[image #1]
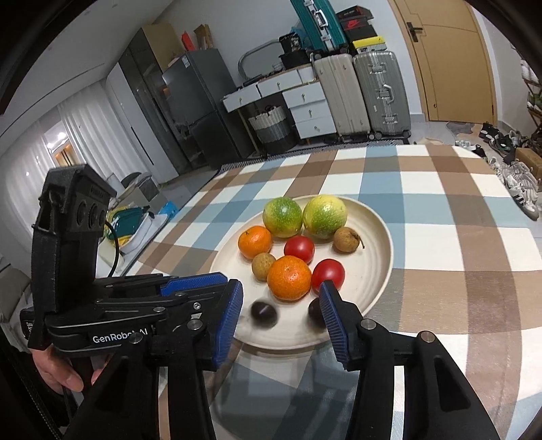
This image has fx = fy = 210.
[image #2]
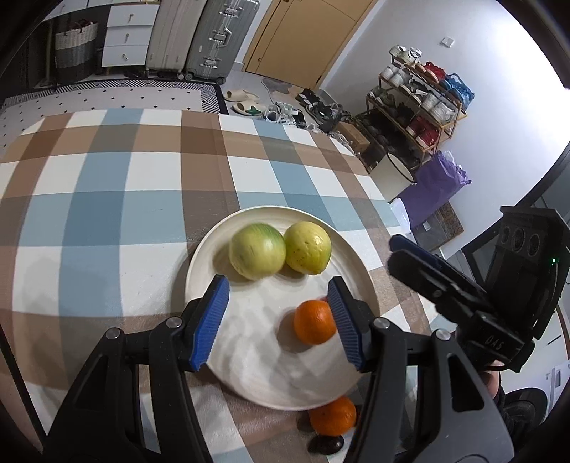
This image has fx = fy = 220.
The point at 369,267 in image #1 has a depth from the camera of 18.7 cm.
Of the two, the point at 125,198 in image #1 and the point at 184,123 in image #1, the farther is the point at 184,123 in image #1.
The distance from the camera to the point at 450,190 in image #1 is 21.8 cm.
